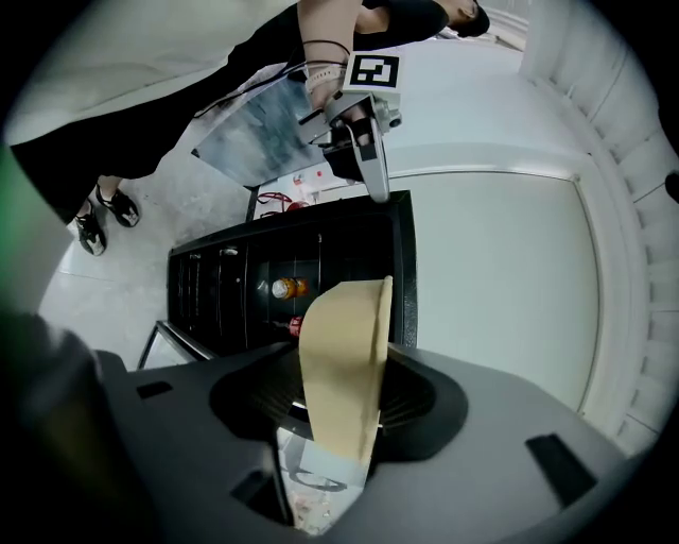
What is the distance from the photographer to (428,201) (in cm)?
84.1

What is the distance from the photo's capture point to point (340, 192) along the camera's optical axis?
1031 millimetres

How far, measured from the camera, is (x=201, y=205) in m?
0.793

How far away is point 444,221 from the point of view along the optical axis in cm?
79.5

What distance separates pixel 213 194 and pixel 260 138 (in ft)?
1.651

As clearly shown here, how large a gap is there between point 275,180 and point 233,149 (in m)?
0.389

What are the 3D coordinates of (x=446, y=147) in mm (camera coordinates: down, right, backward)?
(-647, 565, -638)

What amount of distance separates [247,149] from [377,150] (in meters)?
0.970

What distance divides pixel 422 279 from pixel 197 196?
4.706 feet

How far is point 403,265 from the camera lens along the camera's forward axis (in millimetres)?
209

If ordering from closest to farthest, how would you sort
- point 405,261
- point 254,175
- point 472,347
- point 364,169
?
point 364,169
point 405,261
point 472,347
point 254,175

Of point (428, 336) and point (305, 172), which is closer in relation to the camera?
point (428, 336)

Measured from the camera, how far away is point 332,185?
96.9 centimetres

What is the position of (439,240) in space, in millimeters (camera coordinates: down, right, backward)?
(-154, 549, -792)

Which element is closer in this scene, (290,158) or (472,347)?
(472,347)

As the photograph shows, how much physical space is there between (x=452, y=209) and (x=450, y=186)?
6.46 inches

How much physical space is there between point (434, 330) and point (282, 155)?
1.324 m

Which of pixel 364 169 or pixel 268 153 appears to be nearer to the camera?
pixel 364 169

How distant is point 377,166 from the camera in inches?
6.88

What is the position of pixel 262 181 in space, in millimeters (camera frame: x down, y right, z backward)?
(-654, -578, -1043)

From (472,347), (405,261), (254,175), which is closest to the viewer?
(405,261)

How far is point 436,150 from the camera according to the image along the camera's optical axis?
26.54 inches

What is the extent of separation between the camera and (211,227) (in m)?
0.885
